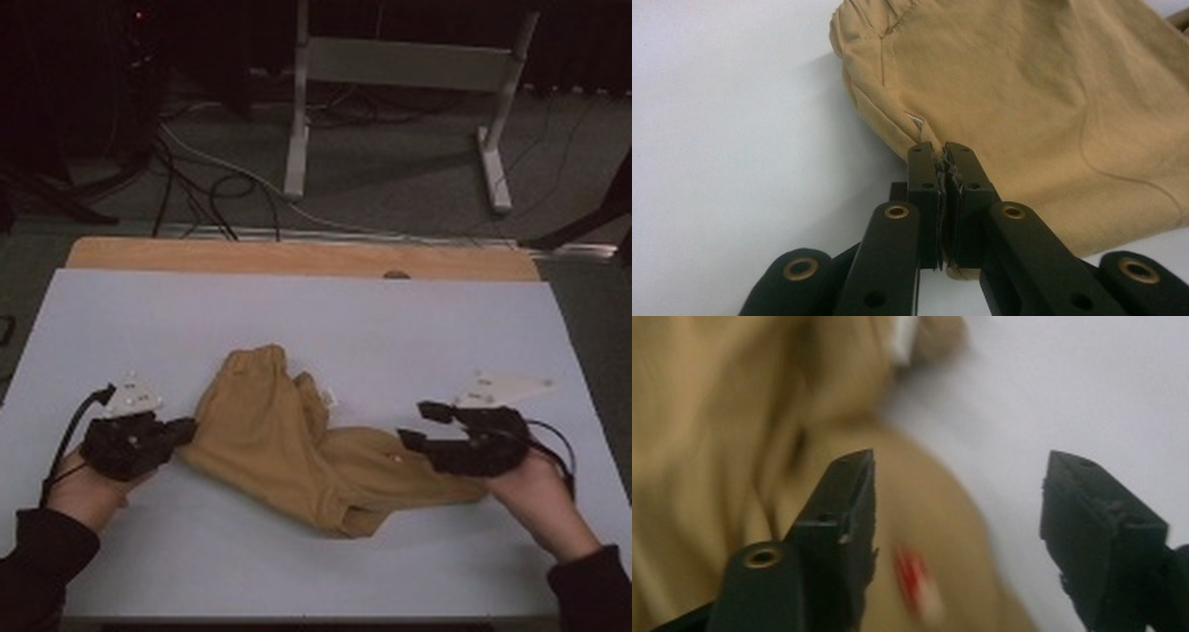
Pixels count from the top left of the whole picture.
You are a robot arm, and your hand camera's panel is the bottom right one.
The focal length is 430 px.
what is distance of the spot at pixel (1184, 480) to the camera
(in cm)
Maybe 20.6 centimeters.
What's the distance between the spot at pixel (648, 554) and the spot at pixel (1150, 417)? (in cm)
Around 25.5 centimeters, point to point.
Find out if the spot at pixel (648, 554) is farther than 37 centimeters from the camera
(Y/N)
N.
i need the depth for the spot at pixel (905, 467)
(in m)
It's roughly 0.198 meters from the lens.
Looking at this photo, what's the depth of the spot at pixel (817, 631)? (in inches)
Somewhere near 2.9 inches.
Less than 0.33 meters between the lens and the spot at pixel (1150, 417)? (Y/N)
Y.
